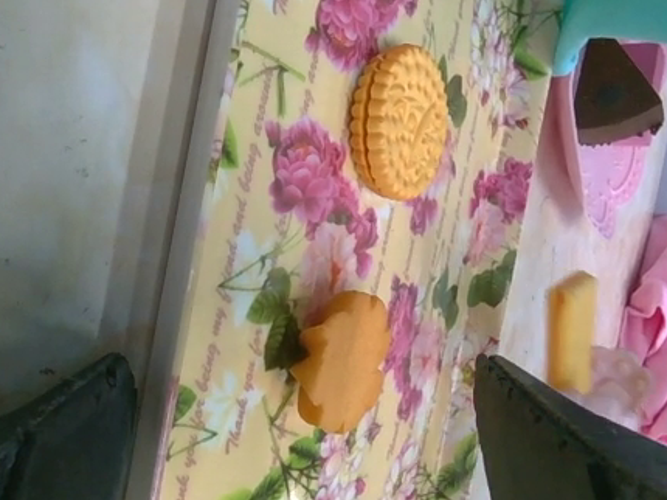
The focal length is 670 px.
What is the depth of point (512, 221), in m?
0.316
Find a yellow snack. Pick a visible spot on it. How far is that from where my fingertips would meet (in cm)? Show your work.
Where the fingertips would meet: pixel (300, 370), depth ≈ 14.9 cm
Yellow snack: pixel (397, 107), depth ≈ 20.3 cm
Forward = object depth - fingertip depth = 20.3 - 14.9 = 5.4 cm
Right of the fingertips ≈ 2.9 cm
Down from the fingertips ≈ -7.2 cm
Straight-line distance = √(forward² + right² + down²) = √(5.4² + 2.9² + (-7.2)²) = 9.5 cm
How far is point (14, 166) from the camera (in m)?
0.124
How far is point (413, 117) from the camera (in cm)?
21.1
